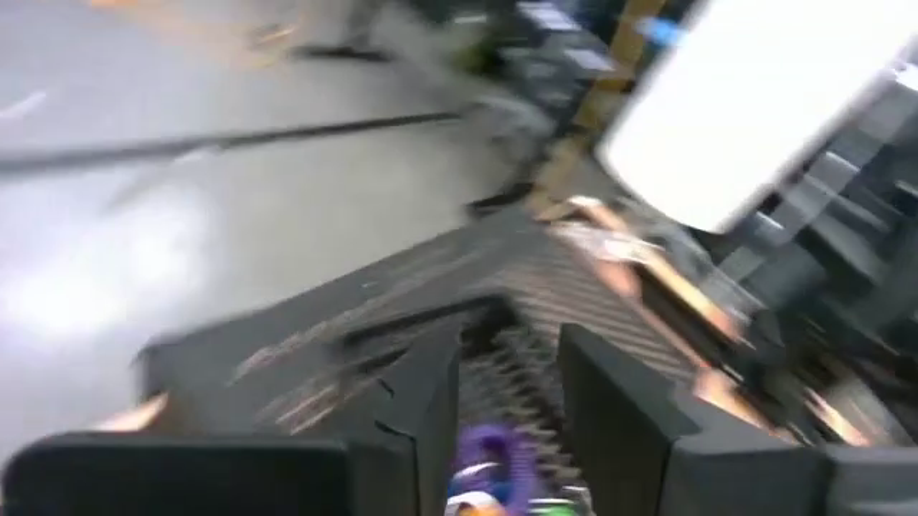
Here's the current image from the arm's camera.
distance from fingertips to the purple coil (metres): 0.181
